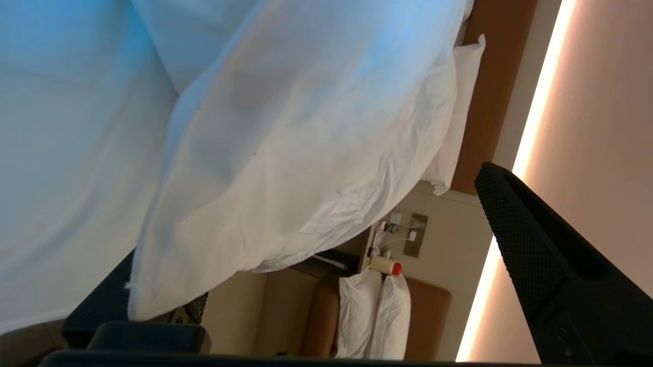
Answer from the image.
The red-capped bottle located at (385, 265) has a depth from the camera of 1.64 metres.
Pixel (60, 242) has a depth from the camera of 0.16 metres.
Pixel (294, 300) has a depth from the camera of 1.64 metres.
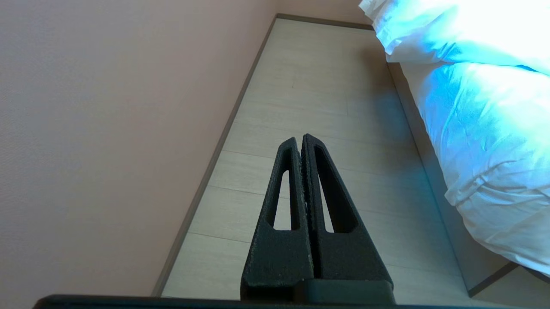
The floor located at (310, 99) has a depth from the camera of 1.48 metres.
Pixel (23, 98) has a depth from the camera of 0.29 metres.
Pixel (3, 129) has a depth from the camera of 0.28 metres.
